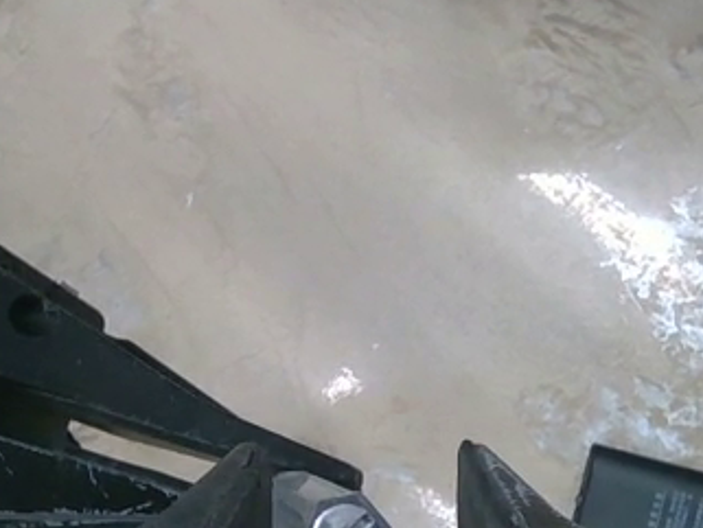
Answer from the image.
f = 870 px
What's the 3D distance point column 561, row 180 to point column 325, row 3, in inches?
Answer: roughly 6.7 inches
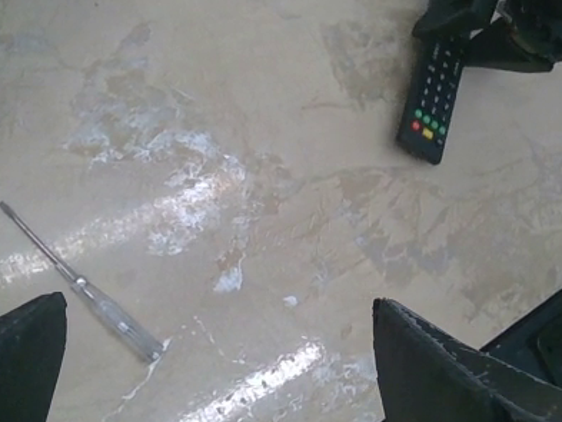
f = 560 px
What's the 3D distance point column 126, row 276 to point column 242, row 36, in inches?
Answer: roughly 8.2 inches
